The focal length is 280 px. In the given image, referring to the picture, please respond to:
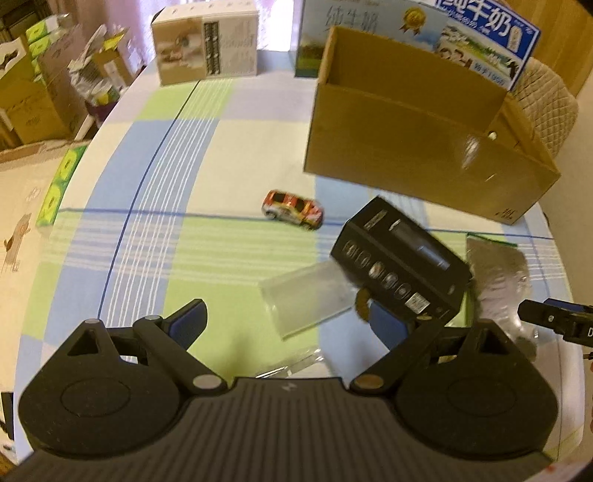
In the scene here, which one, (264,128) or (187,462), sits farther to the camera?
(264,128)

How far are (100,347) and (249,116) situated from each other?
381 mm

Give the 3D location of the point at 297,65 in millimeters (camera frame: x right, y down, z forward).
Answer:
(15, -307, 429)

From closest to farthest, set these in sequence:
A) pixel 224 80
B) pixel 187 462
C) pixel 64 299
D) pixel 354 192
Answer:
pixel 187 462 → pixel 64 299 → pixel 354 192 → pixel 224 80

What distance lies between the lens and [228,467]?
0.035 meters

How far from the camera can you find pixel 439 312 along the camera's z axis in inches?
7.89

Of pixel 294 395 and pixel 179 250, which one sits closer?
pixel 294 395

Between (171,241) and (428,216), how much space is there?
30.5 centimetres

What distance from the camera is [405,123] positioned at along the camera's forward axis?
235 mm

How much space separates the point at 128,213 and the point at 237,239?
0.137 metres

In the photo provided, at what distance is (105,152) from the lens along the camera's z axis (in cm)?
32.8

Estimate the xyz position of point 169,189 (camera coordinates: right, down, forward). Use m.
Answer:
(-0.142, -0.056, 0.305)

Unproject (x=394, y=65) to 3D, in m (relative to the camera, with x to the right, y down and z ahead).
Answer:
(0.167, -0.272, 0.358)

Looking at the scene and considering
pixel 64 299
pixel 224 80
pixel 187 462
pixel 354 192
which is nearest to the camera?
pixel 187 462

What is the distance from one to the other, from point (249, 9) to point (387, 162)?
1.112 ft

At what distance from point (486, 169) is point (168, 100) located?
18.76 inches

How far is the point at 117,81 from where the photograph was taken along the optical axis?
2.384 feet

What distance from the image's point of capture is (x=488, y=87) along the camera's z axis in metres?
0.328

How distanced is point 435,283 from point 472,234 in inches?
6.54

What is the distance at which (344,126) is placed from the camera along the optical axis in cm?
25.8

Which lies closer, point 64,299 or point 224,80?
point 64,299

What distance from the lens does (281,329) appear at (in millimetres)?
232

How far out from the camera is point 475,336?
72mm
